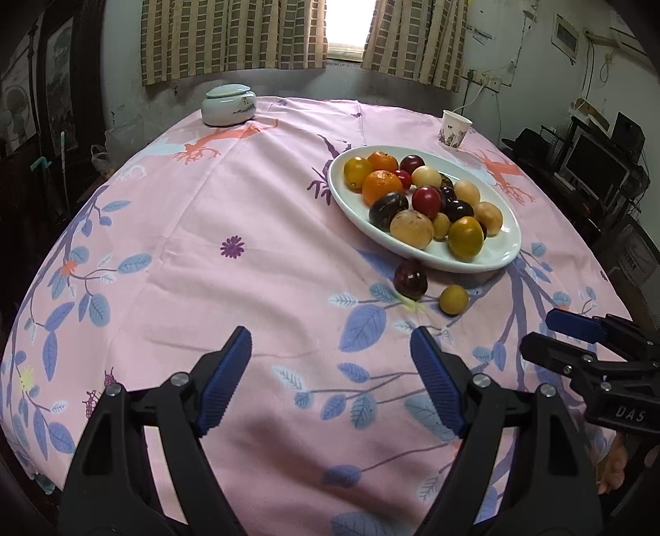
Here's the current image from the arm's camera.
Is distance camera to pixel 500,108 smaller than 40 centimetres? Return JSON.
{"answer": false}
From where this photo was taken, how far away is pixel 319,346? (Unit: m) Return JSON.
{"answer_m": 0.173}
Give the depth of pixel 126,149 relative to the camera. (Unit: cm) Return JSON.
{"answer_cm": 72.0}
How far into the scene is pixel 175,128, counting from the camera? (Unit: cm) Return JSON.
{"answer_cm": 45.6}
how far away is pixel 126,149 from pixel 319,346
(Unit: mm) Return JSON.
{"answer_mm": 1132}
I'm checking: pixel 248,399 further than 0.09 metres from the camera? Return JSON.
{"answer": true}
